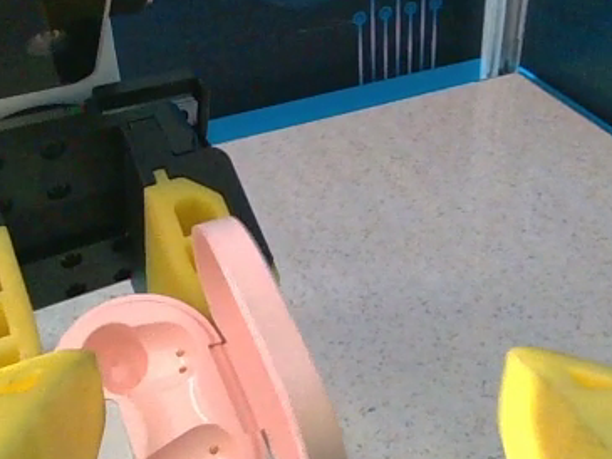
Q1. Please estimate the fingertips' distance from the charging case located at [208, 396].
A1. ~56 mm

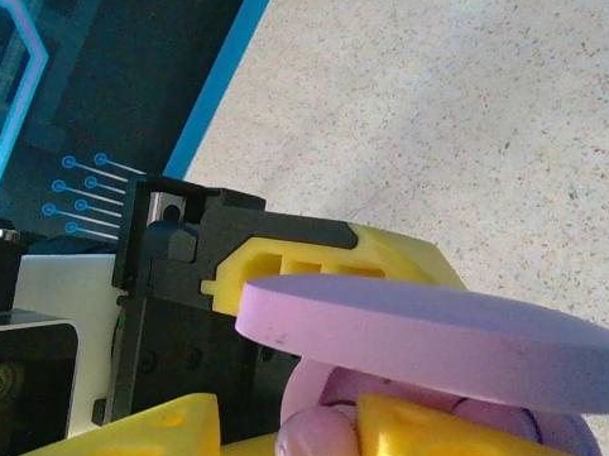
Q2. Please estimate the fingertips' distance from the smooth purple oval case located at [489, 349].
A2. ~46 mm

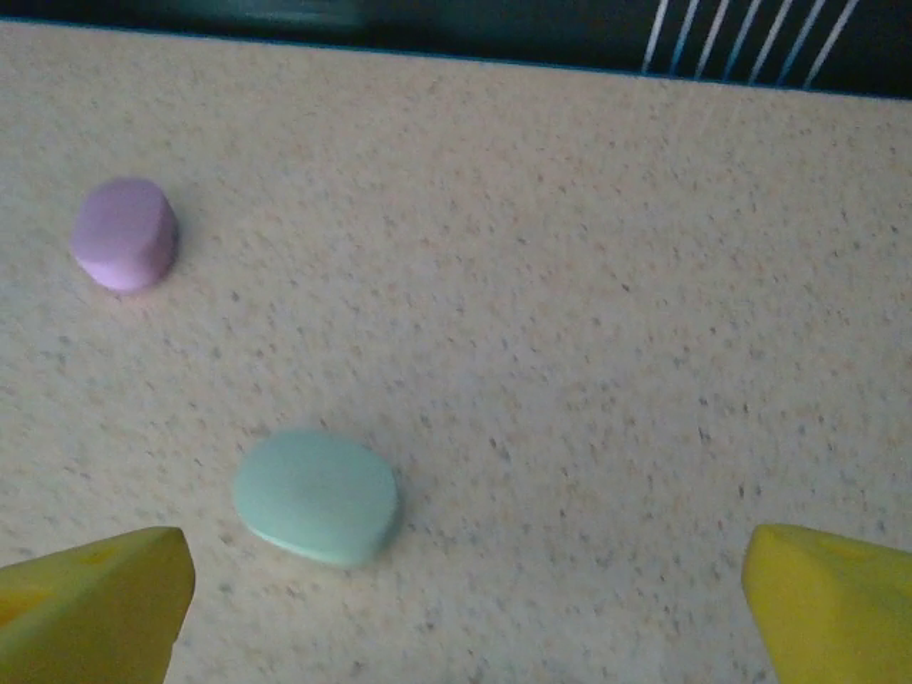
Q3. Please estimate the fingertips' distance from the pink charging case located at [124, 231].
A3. ~243 mm

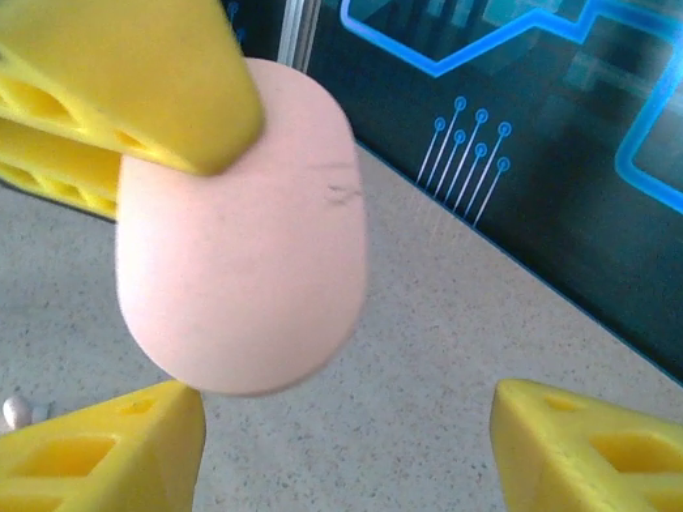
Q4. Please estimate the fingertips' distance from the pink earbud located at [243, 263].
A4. ~36 mm

